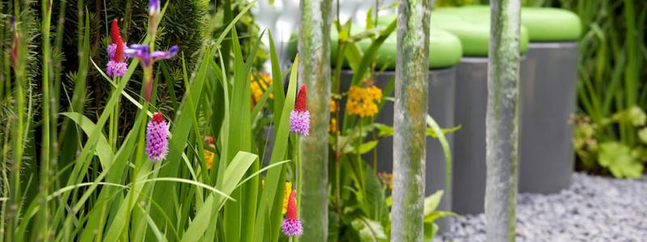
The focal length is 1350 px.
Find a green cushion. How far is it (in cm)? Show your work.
Location: (386, 50)
Opposite edges: (288, 47), (461, 50)
Span in pixels = √((461 − 288)² + (50 − 47)²) = 173 px
True span ≈ 39.3 cm
Distance = focal length × true span ÷ span in pixels = 1350 × 39.3 ÷ 173 = 306.7 cm
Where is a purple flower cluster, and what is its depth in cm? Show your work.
Location: (116, 53)
Opposite edges: (115, 19), (116, 76)
Span in pixels = √((116 − 115)² + (76 − 19)²) = 57 px
True span ≈ 7.9 cm
Distance = focal length × true span ÷ span in pixels = 1350 × 7.9 ÷ 57 = 187.1 cm
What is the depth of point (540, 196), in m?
3.850
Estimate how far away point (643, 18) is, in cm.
418.2
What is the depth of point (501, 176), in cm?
241.6
